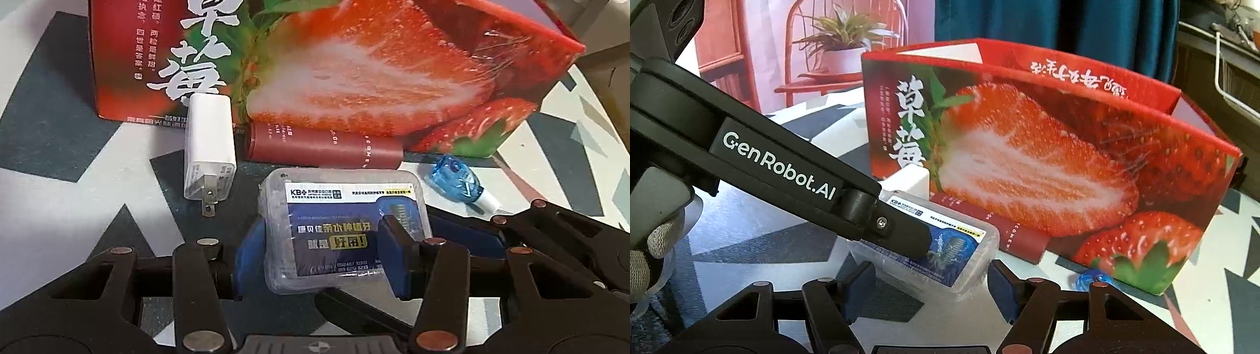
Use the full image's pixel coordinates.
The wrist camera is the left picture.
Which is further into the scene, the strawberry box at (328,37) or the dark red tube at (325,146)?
My answer is the dark red tube.
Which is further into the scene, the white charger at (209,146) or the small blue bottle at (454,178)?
My answer is the small blue bottle.
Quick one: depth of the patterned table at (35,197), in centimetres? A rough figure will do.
It's roughly 17cm from the lens.
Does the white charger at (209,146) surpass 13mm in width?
yes
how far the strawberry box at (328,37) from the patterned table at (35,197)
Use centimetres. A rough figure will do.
That's roughly 18cm.
